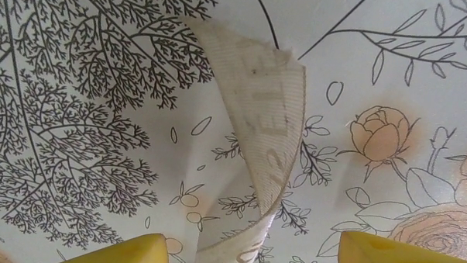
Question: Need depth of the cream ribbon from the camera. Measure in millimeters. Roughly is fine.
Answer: 79

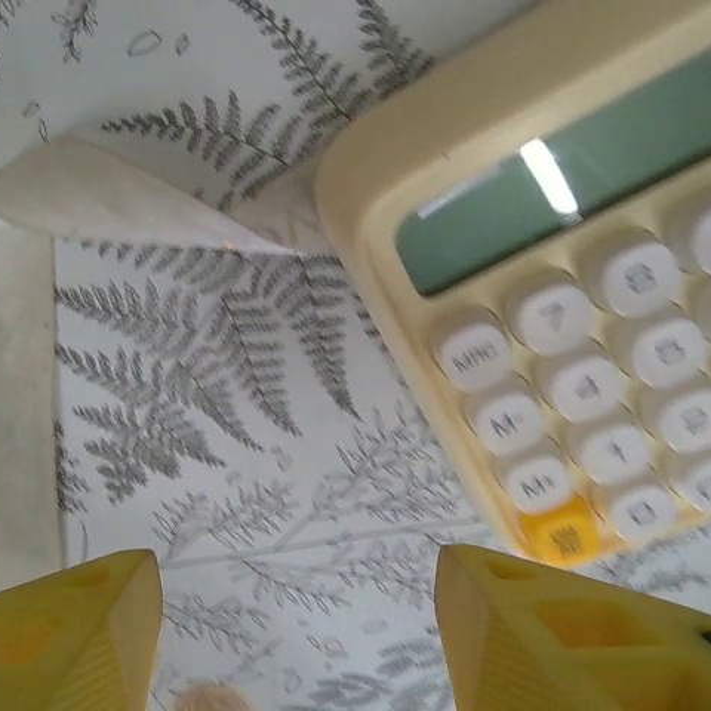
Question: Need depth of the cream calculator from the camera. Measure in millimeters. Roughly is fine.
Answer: 122

